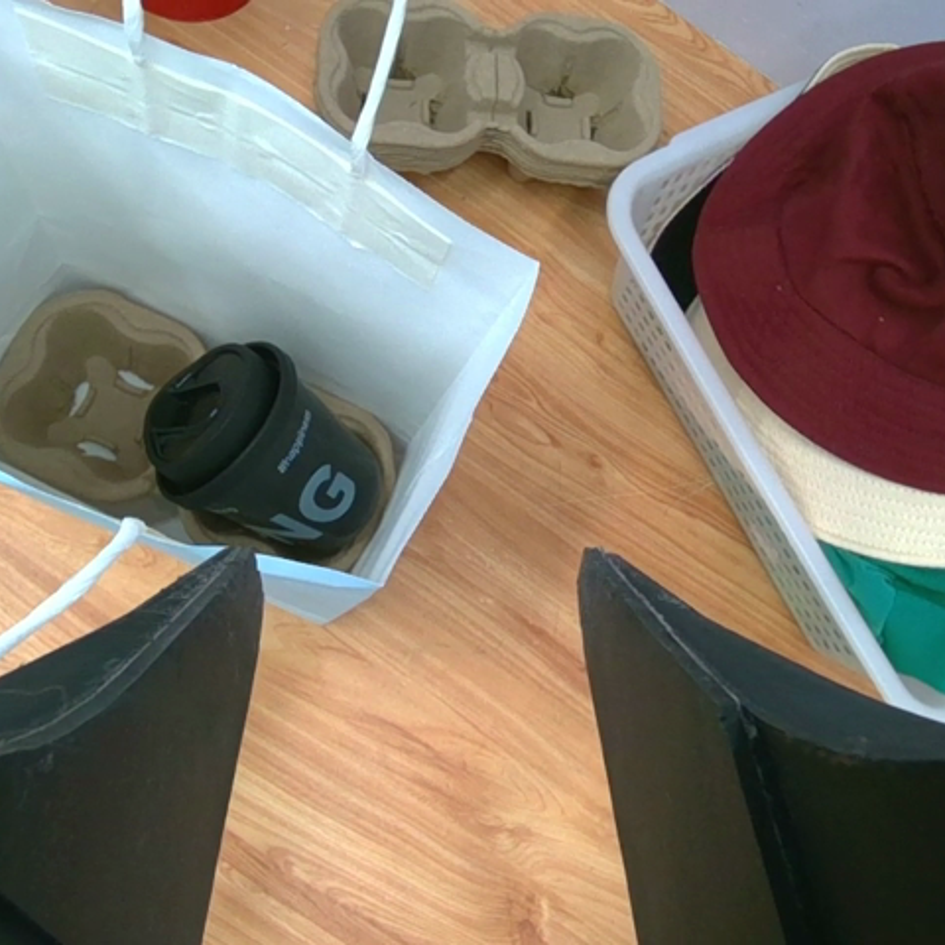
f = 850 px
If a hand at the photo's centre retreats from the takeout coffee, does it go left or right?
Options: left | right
right
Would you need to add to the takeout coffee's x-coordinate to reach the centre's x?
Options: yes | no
yes
